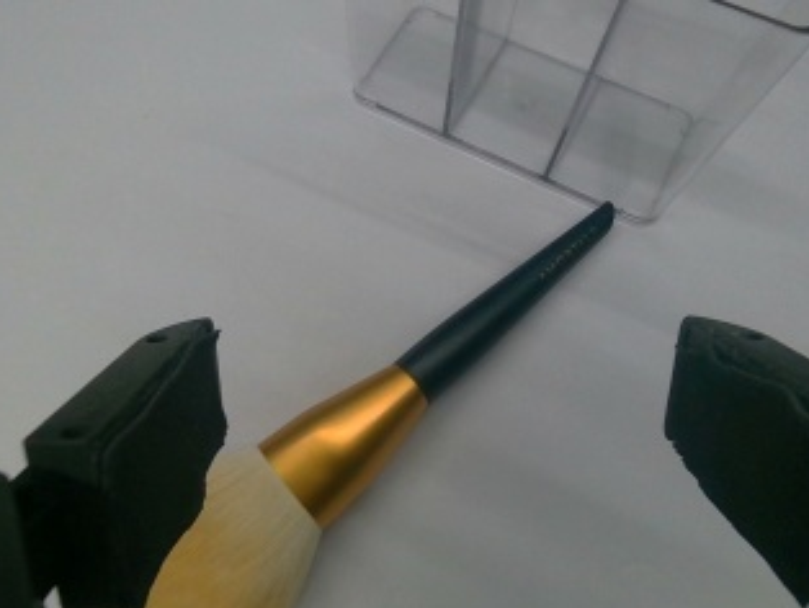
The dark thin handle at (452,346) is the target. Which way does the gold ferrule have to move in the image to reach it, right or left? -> right
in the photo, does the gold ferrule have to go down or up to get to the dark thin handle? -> up
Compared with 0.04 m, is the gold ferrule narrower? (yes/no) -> yes
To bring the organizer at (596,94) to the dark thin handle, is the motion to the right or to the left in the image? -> left
